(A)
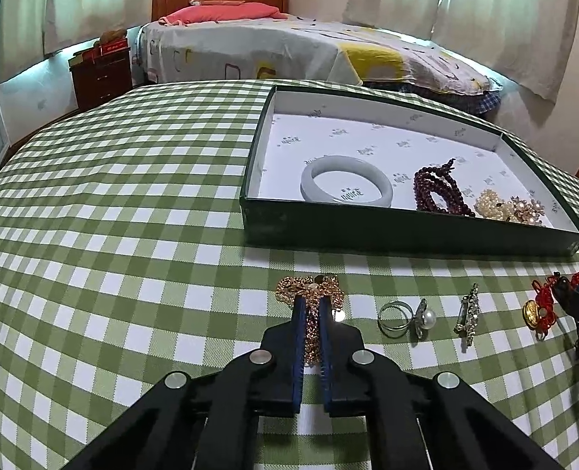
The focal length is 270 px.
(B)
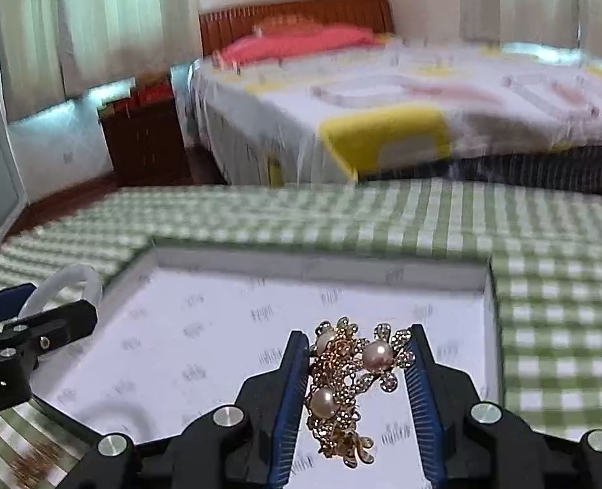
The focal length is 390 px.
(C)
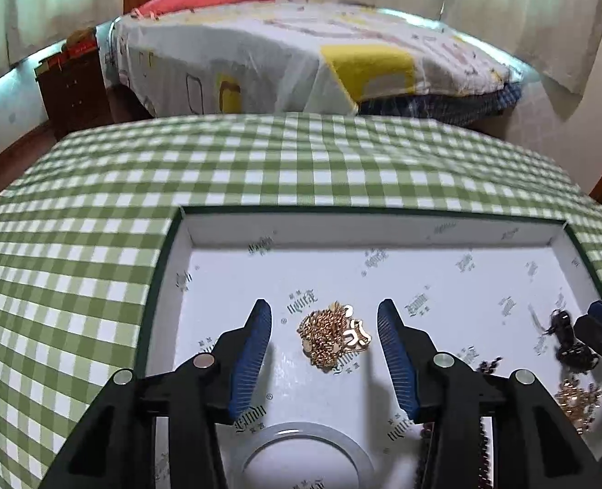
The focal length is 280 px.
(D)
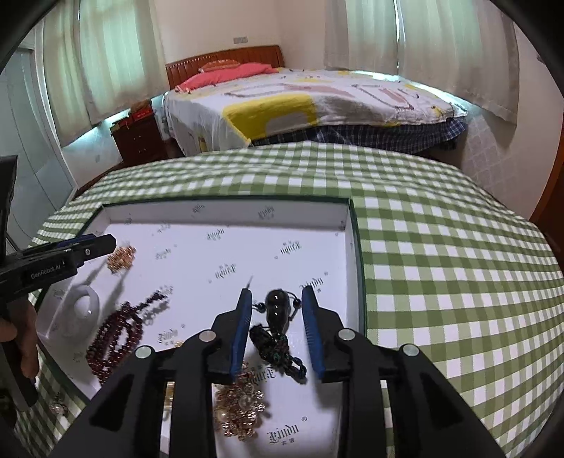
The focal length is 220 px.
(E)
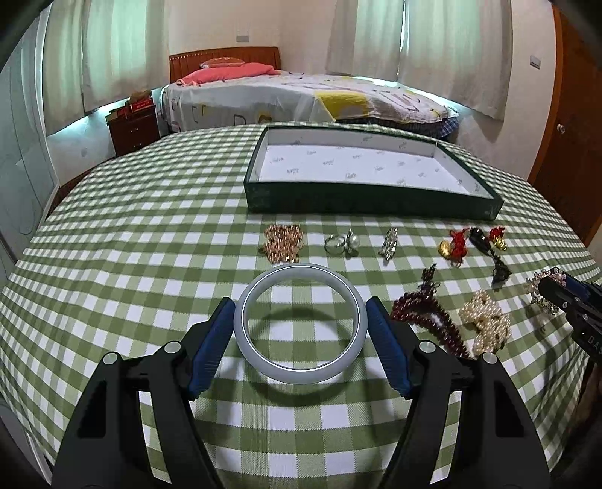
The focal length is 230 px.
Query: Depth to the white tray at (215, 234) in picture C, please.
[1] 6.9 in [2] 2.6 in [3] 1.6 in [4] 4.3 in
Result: [1] 6.9 in
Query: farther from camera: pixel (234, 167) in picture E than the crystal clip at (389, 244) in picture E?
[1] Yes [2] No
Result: [1] Yes
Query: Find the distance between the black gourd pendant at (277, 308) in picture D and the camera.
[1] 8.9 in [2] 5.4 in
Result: [2] 5.4 in
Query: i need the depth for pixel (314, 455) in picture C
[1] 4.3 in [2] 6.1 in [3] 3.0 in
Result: [1] 4.3 in
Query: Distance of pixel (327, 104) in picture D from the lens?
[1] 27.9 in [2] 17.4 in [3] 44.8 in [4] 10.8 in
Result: [2] 17.4 in
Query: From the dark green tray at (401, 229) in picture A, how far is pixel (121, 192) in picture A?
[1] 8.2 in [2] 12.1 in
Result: [1] 8.2 in
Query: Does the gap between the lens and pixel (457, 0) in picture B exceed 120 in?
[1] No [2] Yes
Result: [1] No
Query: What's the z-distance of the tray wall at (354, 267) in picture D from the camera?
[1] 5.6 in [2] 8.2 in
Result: [1] 5.6 in
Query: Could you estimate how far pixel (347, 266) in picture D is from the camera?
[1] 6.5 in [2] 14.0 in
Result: [1] 6.5 in
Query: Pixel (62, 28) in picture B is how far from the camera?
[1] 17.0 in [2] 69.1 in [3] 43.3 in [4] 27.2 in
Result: [2] 69.1 in
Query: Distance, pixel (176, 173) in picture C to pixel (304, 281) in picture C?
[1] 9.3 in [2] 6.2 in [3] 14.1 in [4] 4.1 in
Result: [2] 6.2 in
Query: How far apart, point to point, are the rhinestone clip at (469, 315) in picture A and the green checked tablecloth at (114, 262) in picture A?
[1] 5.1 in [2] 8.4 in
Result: [2] 8.4 in
